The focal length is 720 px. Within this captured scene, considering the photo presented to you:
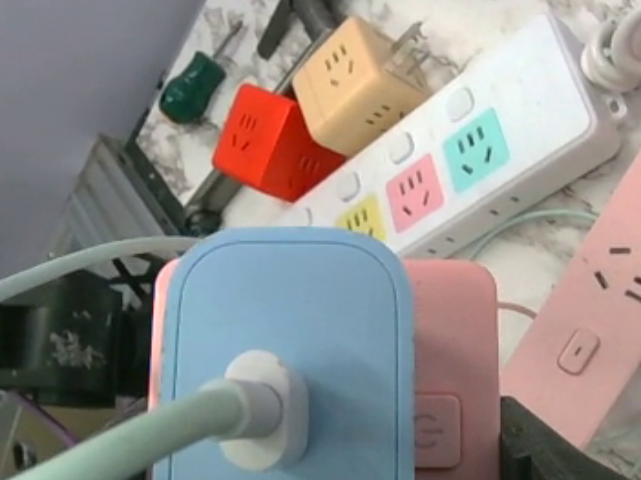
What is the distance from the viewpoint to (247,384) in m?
0.08

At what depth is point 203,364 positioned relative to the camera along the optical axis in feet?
0.31

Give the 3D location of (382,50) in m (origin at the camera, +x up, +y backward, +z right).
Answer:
(0.106, -0.415, 0.035)

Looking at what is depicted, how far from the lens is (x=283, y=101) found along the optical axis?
451 mm

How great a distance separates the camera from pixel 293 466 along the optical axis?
90mm

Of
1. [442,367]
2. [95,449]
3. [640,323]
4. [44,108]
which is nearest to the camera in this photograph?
[95,449]

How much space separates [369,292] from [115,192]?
0.64 m

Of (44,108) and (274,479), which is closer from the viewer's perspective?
(274,479)

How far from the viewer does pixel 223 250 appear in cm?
9.7

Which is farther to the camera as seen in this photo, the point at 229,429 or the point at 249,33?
the point at 249,33

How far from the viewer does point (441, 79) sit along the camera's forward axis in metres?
0.44

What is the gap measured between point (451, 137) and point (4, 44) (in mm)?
450

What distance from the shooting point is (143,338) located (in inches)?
19.95

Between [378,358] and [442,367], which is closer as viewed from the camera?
[378,358]

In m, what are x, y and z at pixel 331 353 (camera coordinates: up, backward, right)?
(-0.015, -0.094, 0.001)

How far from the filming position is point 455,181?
37.3cm

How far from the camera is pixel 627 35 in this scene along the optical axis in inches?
11.91

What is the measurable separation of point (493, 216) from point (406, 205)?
4.9cm

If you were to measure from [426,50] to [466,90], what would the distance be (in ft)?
0.27

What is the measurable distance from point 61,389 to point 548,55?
337 mm

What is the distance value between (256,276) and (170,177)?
55.7 cm

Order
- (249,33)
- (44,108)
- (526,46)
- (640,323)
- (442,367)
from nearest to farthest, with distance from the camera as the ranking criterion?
(442,367)
(640,323)
(526,46)
(249,33)
(44,108)

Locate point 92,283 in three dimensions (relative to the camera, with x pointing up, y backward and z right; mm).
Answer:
(-29, -468, -146)
